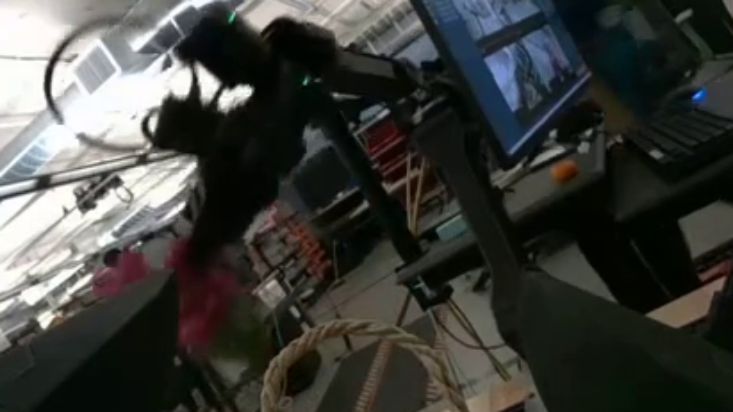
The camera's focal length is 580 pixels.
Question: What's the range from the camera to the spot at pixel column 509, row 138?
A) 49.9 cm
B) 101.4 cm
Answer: B

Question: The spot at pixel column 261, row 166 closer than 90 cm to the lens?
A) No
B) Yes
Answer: B

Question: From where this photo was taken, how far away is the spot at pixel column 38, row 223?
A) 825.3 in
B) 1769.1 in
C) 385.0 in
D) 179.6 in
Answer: D

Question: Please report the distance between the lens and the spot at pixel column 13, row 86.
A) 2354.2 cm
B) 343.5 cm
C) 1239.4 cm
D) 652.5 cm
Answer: B

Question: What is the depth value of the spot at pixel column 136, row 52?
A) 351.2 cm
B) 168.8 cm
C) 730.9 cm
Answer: A

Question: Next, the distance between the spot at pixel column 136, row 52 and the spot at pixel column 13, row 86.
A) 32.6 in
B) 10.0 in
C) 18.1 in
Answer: A

